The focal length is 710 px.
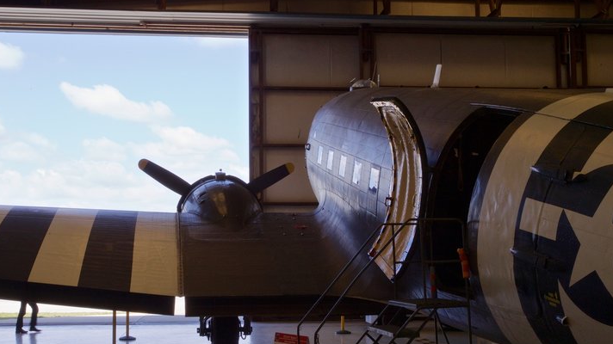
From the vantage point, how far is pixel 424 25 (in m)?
18.6

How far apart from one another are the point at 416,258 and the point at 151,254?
350 cm

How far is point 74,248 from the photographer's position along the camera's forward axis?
8.97m

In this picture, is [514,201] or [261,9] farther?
[261,9]

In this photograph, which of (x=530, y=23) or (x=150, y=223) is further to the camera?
(x=530, y=23)

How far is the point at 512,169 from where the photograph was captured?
6.00 metres

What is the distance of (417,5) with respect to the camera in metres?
21.0

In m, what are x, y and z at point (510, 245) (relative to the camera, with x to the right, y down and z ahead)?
(1.68, 0.60, 5.89)

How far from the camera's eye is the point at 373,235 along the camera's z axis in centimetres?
759

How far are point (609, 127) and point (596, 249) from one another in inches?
38.0

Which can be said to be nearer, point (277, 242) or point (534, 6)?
point (277, 242)

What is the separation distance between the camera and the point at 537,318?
222 inches

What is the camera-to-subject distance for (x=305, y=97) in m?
19.6

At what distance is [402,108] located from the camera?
7431mm

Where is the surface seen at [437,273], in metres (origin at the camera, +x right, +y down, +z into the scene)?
(1.44, 1.12, 7.88)

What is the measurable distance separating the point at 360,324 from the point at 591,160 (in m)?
14.4

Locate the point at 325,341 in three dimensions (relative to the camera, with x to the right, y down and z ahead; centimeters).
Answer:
(39, 358, 1498)

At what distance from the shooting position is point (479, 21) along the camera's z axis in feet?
60.3

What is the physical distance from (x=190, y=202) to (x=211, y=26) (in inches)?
337

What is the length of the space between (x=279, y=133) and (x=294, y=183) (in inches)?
55.9

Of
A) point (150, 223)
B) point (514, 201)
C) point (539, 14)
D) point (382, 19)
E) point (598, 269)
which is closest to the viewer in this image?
point (598, 269)

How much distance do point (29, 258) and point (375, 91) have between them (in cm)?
640

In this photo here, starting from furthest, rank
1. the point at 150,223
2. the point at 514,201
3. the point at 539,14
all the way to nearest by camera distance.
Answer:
the point at 539,14, the point at 150,223, the point at 514,201
